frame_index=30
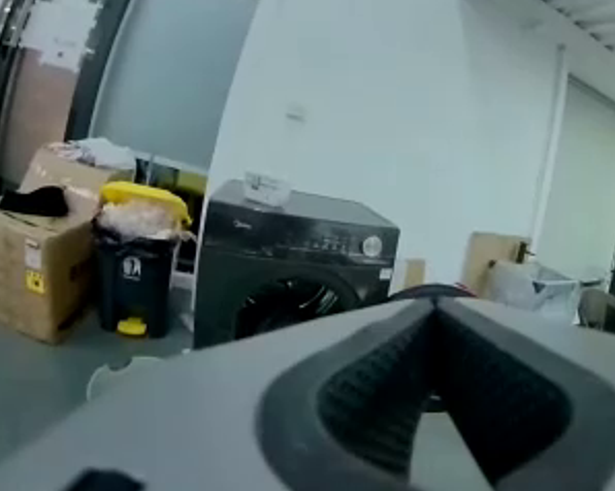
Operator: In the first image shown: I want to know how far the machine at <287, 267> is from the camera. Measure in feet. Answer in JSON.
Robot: {"value_ft": 3.2}
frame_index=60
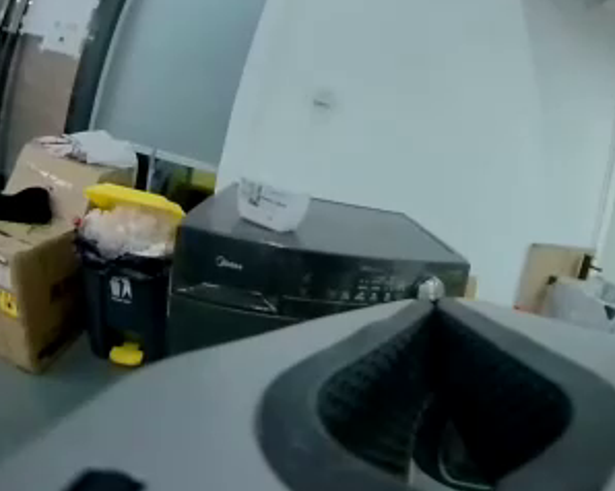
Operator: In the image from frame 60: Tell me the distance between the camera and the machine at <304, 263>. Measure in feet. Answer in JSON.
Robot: {"value_ft": 2.0}
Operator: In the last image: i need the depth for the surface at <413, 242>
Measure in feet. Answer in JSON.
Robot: {"value_ft": 2.4}
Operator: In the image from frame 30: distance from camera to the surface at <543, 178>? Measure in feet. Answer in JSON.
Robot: {"value_ft": 6.3}
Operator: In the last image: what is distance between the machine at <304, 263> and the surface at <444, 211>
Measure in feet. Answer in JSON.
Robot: {"value_ft": 3.6}
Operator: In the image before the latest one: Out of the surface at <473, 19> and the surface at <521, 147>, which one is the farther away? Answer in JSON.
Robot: {"value": "surface at <521, 147>"}
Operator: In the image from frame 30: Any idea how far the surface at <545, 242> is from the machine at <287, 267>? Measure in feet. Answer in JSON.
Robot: {"value_ft": 8.1}
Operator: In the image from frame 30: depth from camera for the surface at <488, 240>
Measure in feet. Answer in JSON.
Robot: {"value_ft": 6.5}
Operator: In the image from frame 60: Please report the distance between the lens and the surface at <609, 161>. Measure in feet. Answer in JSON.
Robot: {"value_ft": 4.5}
